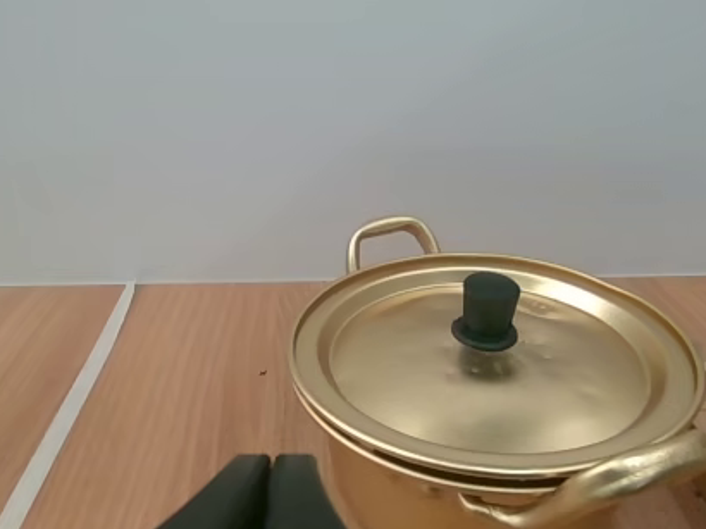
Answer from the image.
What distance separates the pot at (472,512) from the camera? Estimated at 22.4 centimetres.
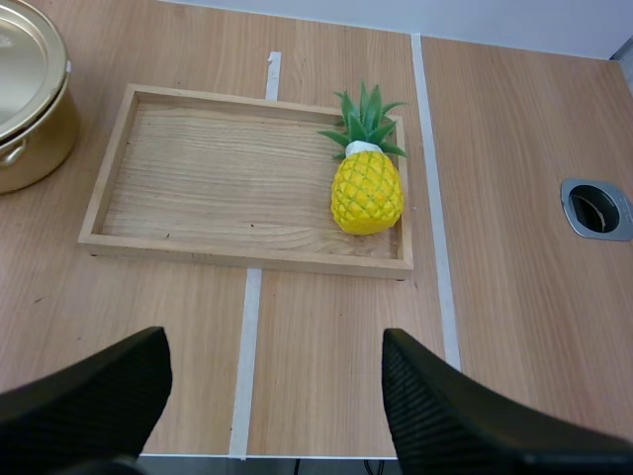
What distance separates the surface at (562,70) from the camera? Estimated at 46.6 centimetres.
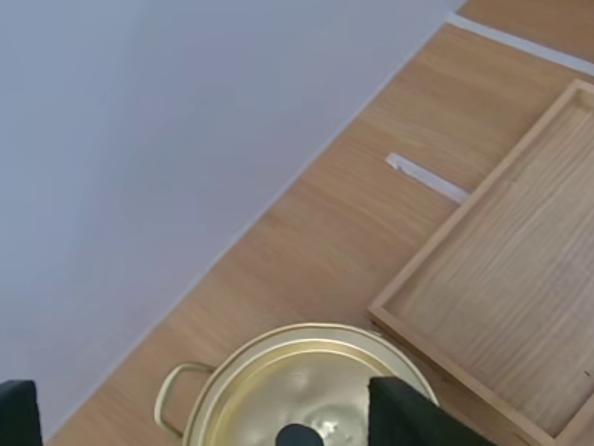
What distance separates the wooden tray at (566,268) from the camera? Estimated at 42.9 centimetres.
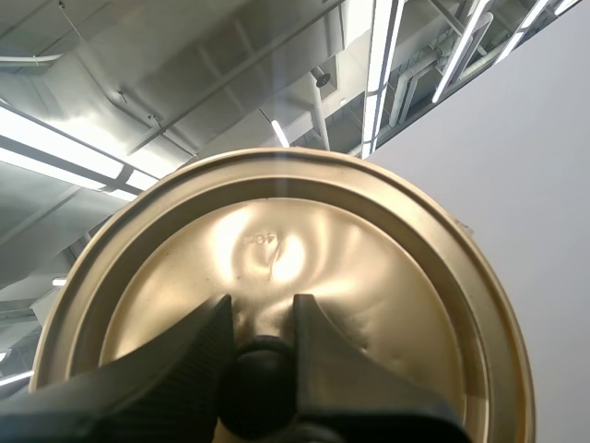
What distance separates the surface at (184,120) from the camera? Estimated at 187.2 centimetres.
